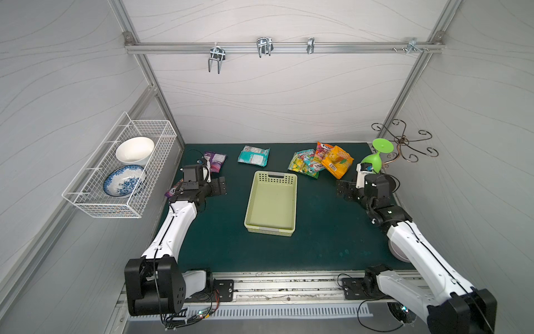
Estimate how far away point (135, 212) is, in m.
0.575
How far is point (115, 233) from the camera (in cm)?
72.2
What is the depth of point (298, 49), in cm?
81.8
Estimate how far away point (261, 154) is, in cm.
117.0
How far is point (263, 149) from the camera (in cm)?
120.3
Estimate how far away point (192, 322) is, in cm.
67.8
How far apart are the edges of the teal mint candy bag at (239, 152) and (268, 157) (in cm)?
17.1
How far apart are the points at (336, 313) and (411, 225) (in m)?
0.427
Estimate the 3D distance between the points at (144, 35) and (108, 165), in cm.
54.5
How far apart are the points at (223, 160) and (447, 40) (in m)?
1.124
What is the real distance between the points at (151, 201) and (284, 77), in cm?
74.8
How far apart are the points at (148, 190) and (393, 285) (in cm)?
78.5
